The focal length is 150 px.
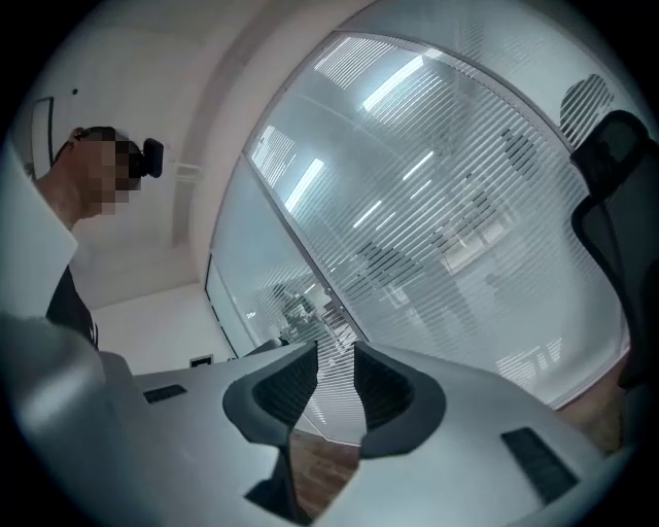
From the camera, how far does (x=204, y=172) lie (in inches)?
47.17

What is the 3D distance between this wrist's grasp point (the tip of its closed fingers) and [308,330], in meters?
0.684

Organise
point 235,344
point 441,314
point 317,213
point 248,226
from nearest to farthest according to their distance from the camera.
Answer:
1. point 441,314
2. point 317,213
3. point 248,226
4. point 235,344

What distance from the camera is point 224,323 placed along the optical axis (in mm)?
1410

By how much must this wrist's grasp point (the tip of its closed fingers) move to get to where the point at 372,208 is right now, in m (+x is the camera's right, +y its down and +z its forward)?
(0.142, -0.234, 0.386)

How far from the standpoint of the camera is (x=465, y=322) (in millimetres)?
384

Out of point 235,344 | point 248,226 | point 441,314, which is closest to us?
point 441,314

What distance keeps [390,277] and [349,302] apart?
0.186 meters

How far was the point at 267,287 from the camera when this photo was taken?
2.750 ft

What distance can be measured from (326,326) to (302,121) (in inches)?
36.85

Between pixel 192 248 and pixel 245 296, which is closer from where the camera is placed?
pixel 245 296

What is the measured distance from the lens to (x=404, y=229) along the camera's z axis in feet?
1.489

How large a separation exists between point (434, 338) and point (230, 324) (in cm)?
162.9

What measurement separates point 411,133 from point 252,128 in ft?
2.981

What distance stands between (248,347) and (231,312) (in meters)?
0.346

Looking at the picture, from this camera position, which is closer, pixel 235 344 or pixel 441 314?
pixel 441 314

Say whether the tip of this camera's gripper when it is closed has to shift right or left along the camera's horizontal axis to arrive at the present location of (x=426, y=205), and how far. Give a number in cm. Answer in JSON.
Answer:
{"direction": "right", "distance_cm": 28.9}

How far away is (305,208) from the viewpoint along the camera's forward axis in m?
0.628

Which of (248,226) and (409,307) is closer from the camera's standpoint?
(409,307)

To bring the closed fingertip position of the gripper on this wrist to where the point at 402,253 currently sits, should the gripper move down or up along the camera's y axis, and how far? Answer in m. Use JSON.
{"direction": "up", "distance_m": 0.082}

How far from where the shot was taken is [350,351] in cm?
61.0

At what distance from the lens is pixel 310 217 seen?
621mm

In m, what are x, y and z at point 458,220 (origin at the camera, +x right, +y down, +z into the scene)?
(0.362, -0.120, 0.364)

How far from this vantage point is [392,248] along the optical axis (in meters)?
0.481

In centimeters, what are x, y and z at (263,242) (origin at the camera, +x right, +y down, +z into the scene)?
(-37.0, -11.1, 79.8)

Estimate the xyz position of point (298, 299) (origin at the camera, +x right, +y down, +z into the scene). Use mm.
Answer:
(-159, 172, 719)

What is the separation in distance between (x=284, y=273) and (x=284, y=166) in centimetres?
51.5
